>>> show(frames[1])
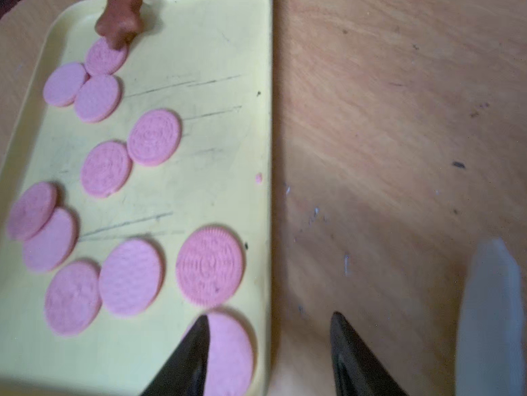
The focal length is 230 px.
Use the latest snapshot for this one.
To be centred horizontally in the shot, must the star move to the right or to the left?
right
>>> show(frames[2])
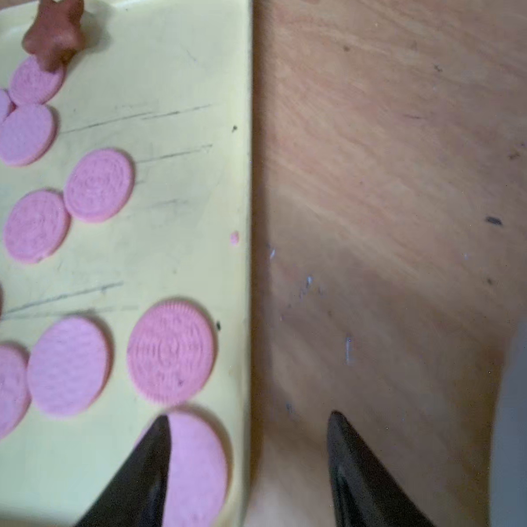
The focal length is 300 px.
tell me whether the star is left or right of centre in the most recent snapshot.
left
